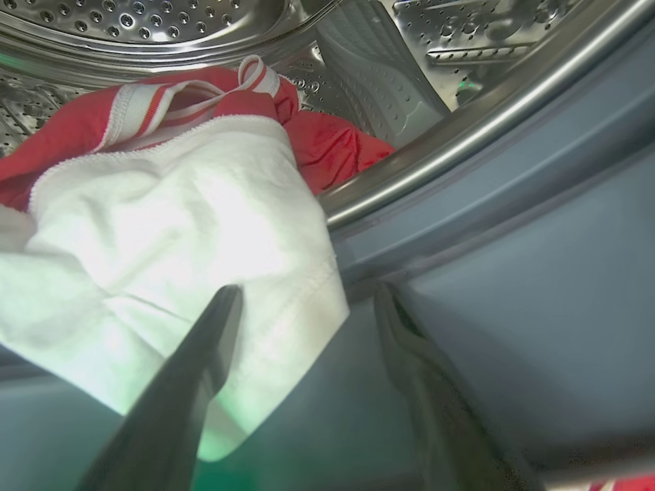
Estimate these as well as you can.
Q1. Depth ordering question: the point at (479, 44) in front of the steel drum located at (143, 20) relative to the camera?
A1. yes

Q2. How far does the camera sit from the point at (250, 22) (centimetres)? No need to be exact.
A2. around 30 centimetres

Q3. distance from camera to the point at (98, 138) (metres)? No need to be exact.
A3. around 0.13 metres

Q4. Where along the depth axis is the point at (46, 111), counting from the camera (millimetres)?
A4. around 258 millimetres

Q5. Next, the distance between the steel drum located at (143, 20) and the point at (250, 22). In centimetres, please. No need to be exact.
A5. around 9 centimetres

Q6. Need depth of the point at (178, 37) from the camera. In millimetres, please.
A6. around 300 millimetres

